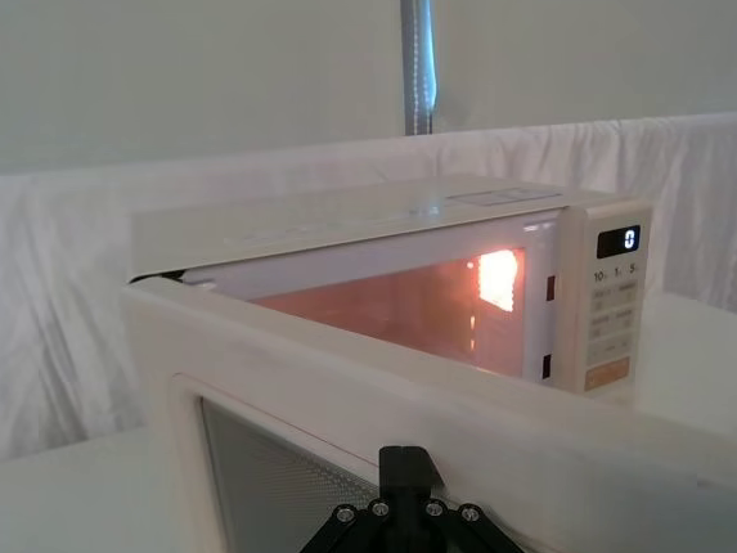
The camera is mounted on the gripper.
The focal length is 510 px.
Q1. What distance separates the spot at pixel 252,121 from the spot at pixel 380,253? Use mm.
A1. roughly 620 mm

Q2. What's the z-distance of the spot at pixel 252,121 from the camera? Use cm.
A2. roughly 88.6 cm

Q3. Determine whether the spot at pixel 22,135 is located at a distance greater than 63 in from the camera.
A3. no

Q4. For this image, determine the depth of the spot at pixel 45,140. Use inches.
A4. roughly 31.0 in

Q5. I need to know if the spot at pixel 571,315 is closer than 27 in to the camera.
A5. yes

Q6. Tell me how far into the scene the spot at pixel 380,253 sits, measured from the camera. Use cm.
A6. roughly 36.1 cm

